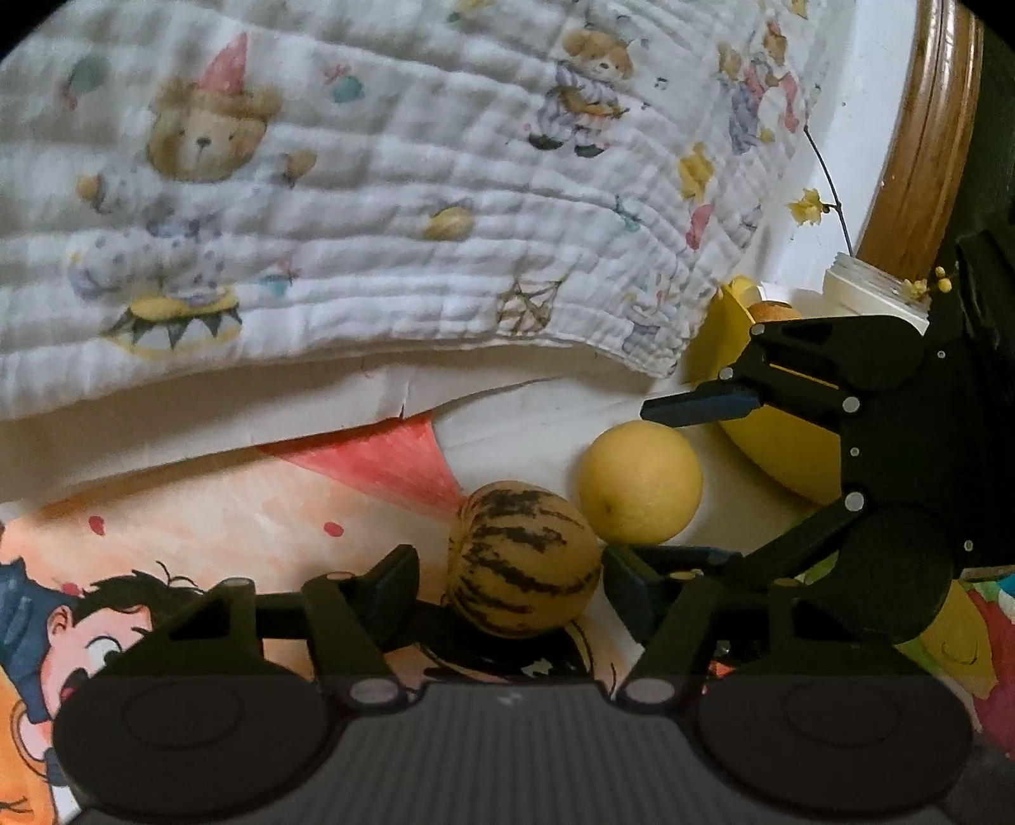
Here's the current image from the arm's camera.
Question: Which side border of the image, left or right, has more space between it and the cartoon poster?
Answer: right

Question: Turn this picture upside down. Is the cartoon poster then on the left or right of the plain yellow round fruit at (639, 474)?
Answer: right

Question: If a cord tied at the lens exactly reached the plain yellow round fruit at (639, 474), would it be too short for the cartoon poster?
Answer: no

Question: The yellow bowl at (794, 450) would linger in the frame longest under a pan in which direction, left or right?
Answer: right

